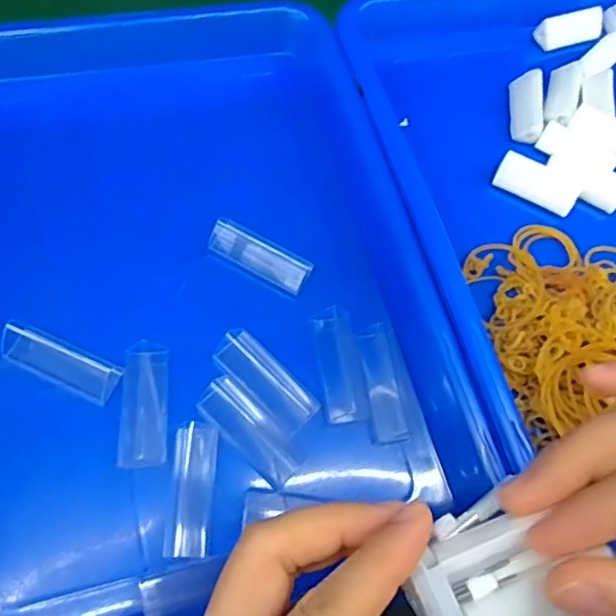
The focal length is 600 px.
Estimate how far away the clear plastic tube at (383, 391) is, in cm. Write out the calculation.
Edge pixels: (370, 325), (394, 442)
True size ≈ 5.7 cm
Apparent size = √((394 - 370)² + (442 - 325)²) = 119 px
Depth = focal length · true size / apparent size = 600 · 5.7 / 119 = 28.7 cm
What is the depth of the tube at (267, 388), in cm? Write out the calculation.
Edge pixels: (224, 337), (308, 422)
True size ≈ 5.6 cm
Apparent size = √((308 - 224)² + (422 - 337)²) = 120 px
Depth = focal length · true size / apparent size = 600 · 5.6 / 120 = 28.0 cm
